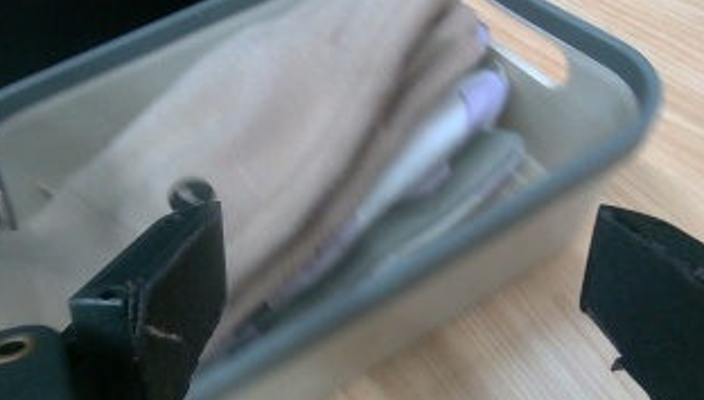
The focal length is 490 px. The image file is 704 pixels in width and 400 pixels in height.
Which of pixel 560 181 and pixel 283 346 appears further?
pixel 560 181

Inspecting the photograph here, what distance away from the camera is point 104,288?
6.5 cm

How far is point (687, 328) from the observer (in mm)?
70

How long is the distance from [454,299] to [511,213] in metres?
0.06

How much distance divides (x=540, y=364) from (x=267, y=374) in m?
0.13

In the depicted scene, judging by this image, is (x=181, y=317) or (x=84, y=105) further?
(x=84, y=105)

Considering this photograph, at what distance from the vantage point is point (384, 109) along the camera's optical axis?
7.63 inches

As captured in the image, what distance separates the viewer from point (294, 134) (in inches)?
7.54

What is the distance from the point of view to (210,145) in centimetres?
20.0

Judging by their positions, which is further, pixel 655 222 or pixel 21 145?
pixel 21 145

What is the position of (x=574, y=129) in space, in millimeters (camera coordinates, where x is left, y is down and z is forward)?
(-105, -33, 232)

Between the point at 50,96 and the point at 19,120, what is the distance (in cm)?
2.0

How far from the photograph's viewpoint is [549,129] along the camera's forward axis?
24.8cm

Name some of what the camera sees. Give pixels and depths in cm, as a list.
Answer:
- bin wall (508,222): 15.9 cm

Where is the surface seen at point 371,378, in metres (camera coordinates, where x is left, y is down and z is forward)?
(-0.009, 0.079, 0.215)

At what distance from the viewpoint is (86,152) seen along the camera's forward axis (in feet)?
0.89

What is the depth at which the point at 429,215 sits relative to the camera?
226 mm

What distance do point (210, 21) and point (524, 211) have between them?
19.8 centimetres
